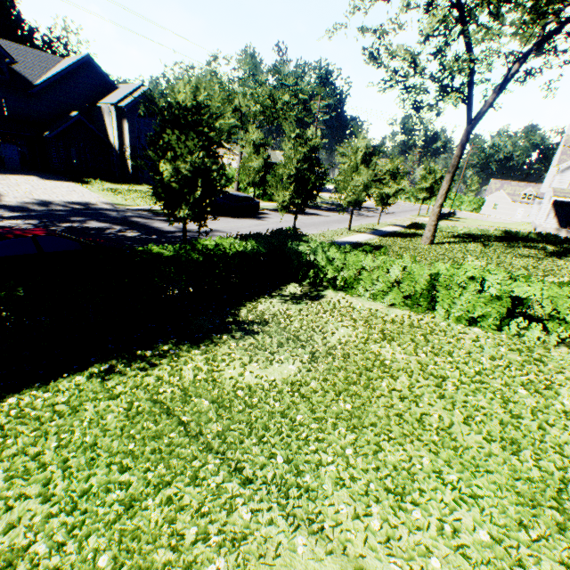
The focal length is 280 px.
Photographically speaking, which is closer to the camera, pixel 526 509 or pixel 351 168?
pixel 526 509

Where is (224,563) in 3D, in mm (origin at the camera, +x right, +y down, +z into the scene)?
(-567, 2626, 2689)

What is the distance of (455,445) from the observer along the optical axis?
3.86 meters

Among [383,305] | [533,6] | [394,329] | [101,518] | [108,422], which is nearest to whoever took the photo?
[101,518]

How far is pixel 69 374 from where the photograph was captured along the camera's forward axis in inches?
210

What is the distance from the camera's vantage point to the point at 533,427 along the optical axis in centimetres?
426

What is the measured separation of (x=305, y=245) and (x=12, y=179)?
2613 centimetres

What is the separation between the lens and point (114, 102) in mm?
27016

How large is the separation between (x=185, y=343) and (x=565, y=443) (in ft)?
21.9

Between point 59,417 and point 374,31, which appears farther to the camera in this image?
point 374,31

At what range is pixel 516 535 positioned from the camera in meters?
2.82

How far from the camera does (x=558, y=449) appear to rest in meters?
3.81

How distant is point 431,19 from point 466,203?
6143 centimetres

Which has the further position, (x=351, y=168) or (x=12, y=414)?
(x=351, y=168)

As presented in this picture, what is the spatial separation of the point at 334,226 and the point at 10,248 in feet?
71.1

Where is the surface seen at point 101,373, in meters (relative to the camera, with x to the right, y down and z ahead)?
(-3.40, 1.65, 5.30)

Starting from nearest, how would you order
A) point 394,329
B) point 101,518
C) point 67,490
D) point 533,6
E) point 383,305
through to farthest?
point 101,518
point 67,490
point 394,329
point 383,305
point 533,6

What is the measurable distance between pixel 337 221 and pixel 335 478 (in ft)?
87.9

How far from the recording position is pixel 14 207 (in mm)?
17406

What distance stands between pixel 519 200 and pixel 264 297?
3207 inches

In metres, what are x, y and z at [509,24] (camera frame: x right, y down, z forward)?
(14.26, -16.52, 18.08)

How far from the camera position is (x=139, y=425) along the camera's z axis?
4141 mm

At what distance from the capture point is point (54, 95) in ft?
90.5
